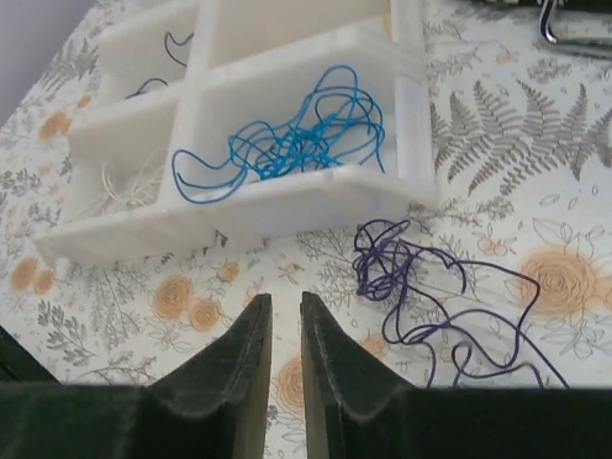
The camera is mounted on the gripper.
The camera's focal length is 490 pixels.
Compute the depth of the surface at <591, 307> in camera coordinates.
Its depth is about 27.9cm.
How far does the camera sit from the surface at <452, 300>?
It's about 31.3cm away.
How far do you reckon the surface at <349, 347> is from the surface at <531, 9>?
About 39.6cm, straight-line.
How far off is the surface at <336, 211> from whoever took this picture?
34.1cm.
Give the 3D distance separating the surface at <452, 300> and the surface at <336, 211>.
That's roughly 9.7cm.
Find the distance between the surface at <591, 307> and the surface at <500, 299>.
~4.9cm
